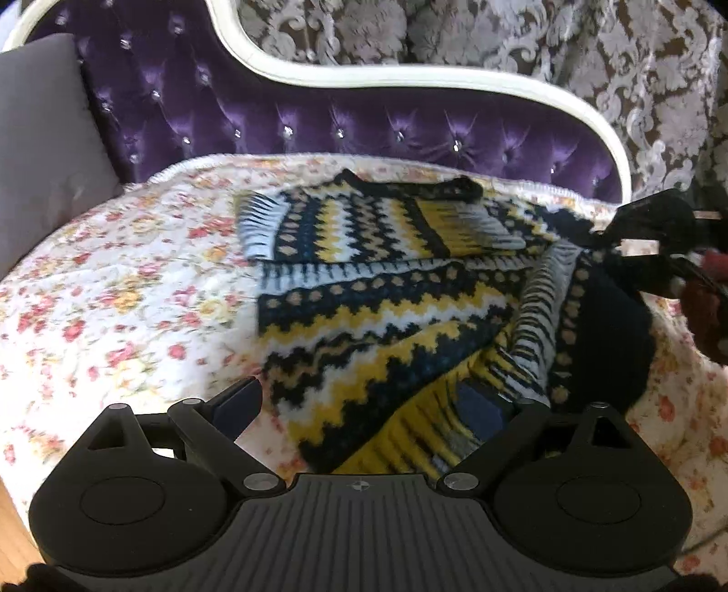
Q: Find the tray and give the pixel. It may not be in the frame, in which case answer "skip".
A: skip
Q: What distance separates the floral bedspread at (114,292) from the camera? Report lengths in inches. No need to be exact. It may not be in the frame, in which case answer "skip".
A: 10
Q: what depth is the knitted sweater at (387,292) at
Report lengths in inches. No need to be exact. It may not be in the frame, in which case answer "skip".
A: 10
Q: need distance the spot at (331,85) to the spot at (502,280)
Report lengths in inches. No need to be exact.
A: 18
Q: Distance, the spot at (318,446) to the spot at (620,127)? Report lengths in inches. No need to be exact.
A: 30
Q: At which pixel can you see the purple tufted headboard, and how far away, in inches? It may not be in the frame, in which case answer "skip".
A: (364,123), 20 inches
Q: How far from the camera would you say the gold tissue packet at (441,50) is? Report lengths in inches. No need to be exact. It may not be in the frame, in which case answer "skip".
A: skip
